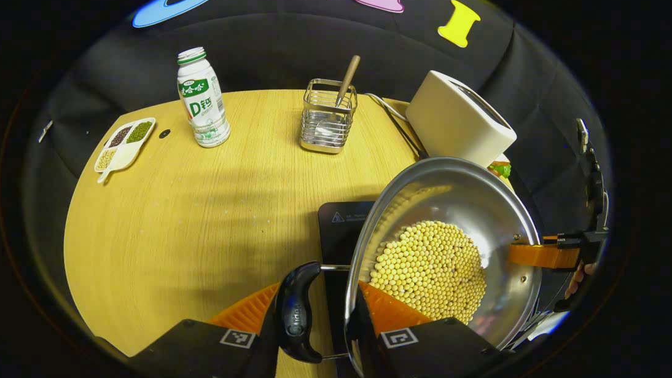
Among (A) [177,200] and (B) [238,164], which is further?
(B) [238,164]

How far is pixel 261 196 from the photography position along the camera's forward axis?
25.3 centimetres

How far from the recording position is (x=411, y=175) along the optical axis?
169mm

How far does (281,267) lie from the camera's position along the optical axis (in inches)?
8.06

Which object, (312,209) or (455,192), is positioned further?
(312,209)

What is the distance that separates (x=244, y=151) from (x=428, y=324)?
334mm

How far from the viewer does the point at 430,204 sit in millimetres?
214

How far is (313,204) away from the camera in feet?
0.86

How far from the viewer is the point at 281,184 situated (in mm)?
270

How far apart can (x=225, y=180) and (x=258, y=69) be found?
34.7cm

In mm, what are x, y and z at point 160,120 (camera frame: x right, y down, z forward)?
(-414, -196, 303)

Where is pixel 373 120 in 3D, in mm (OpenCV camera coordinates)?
(85, -173, 409)

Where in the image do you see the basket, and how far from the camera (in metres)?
(327, 118), 0.266 metres

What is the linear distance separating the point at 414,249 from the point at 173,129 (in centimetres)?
49.2

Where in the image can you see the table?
(180, 217)

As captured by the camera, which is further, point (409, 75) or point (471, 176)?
point (409, 75)

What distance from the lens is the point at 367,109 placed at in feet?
1.42

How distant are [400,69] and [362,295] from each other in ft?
1.81

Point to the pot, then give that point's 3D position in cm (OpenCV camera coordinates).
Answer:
(476, 211), at (19.4, 3.2, 21.7)

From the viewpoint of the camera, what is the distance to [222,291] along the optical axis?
0.17m
